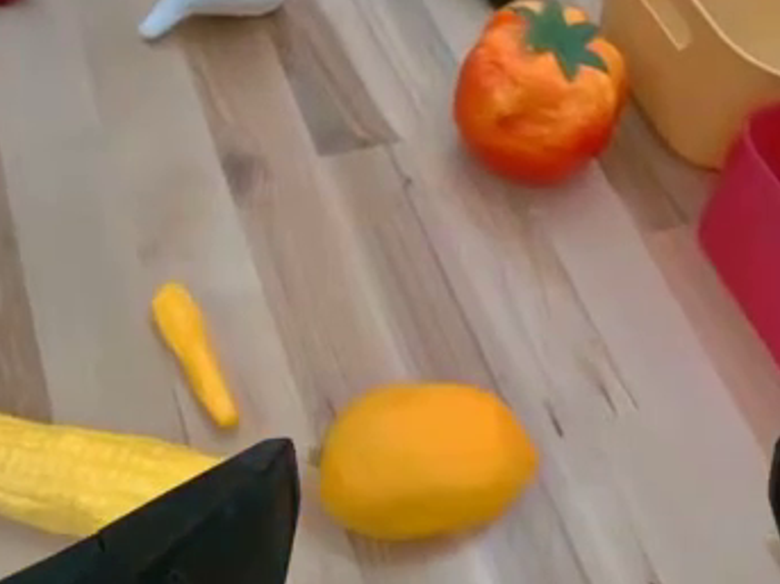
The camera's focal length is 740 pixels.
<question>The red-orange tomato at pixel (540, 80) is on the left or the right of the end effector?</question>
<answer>Right</answer>
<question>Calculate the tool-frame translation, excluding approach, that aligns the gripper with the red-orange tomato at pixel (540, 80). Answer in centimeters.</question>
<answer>2 cm right, then 5 cm up</answer>
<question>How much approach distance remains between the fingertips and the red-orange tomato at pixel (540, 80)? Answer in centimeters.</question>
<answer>Approx. 23 cm</answer>
